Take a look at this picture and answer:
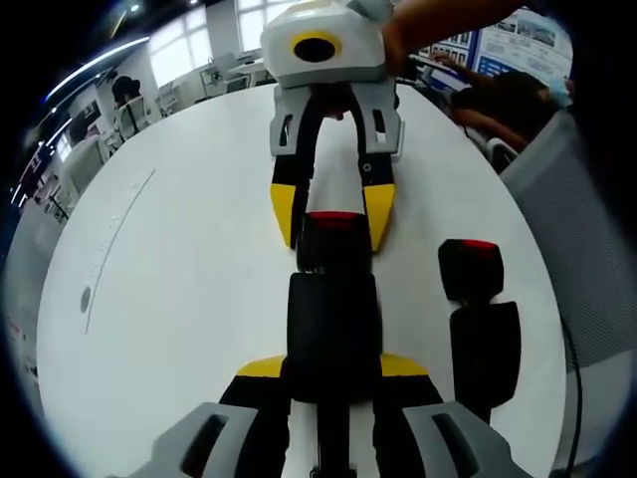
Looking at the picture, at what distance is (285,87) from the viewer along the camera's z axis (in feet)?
0.391

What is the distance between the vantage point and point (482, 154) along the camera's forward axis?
9.76 inches

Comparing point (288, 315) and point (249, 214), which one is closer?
point (288, 315)

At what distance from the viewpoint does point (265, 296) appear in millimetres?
144

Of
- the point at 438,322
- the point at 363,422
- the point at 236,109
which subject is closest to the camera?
the point at 363,422

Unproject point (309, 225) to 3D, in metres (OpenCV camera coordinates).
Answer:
(-0.012, -0.020, 0.139)

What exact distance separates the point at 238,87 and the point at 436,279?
238.2 cm

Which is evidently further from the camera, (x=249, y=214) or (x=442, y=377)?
(x=249, y=214)

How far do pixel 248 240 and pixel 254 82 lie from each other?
7.221 feet

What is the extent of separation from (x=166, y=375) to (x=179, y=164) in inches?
11.54

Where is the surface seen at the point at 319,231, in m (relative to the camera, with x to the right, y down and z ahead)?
(-0.005, -0.015, 0.136)

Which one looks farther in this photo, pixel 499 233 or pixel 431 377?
pixel 499 233

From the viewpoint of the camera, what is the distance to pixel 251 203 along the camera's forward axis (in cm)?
18.9

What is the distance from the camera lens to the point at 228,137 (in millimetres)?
272

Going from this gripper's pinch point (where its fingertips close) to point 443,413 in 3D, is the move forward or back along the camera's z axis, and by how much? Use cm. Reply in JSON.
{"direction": "back", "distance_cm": 6.8}

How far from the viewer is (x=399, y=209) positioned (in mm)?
181

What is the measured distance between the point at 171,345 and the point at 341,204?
0.622 feet

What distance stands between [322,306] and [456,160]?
0.268 meters

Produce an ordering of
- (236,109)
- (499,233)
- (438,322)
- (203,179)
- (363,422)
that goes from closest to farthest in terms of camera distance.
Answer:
(363,422), (438,322), (499,233), (203,179), (236,109)

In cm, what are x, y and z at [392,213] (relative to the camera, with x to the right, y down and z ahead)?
(5.8, -3.7, 17.8)

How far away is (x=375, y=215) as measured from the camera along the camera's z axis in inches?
5.33

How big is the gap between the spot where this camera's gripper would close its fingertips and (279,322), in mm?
43

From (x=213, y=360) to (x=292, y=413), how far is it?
0.065 meters

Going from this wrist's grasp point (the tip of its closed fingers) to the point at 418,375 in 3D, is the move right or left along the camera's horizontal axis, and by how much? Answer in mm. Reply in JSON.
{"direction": "right", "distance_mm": 36}

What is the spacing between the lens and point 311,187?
0.197 meters

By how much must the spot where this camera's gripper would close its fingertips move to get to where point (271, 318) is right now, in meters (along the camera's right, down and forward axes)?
(-0.042, -0.016, 0.020)

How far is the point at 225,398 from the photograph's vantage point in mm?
60
